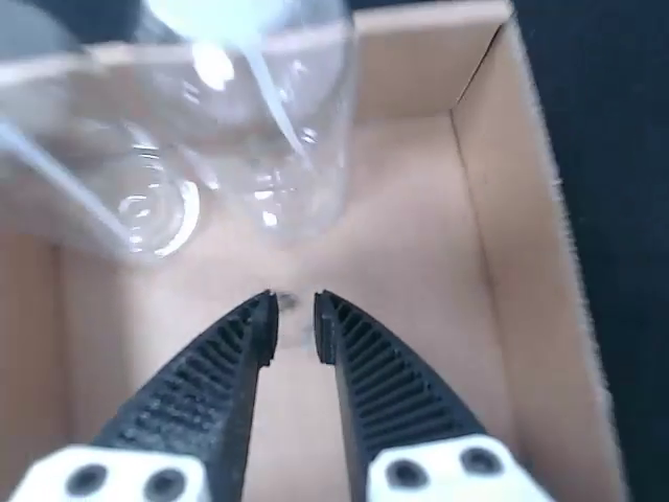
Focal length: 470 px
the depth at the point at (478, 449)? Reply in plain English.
Around 0.08m.
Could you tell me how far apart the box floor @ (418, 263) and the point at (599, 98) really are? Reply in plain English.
It's about 0.09m.
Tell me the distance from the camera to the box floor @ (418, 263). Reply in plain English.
It's about 0.17m away.
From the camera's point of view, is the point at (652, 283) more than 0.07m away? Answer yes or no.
yes
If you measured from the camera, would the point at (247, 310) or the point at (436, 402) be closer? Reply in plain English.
That would be the point at (436, 402).
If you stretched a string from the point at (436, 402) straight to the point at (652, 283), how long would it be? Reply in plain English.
Around 0.11m.
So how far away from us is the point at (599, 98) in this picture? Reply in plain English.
Close to 0.18m.
